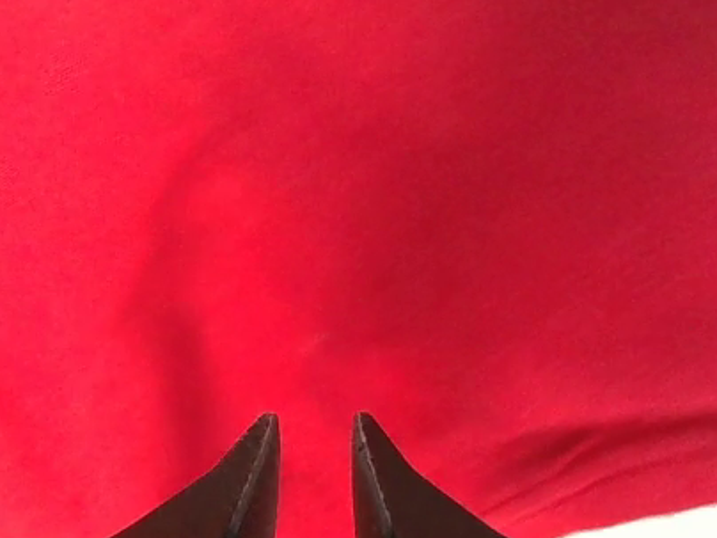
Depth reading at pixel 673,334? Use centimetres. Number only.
14.8
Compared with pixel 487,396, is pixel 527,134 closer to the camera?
Yep
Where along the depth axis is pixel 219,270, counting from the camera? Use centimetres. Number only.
17.0
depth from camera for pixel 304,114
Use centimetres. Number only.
14.3
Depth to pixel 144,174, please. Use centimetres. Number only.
16.0
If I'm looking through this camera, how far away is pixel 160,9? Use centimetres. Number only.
13.9
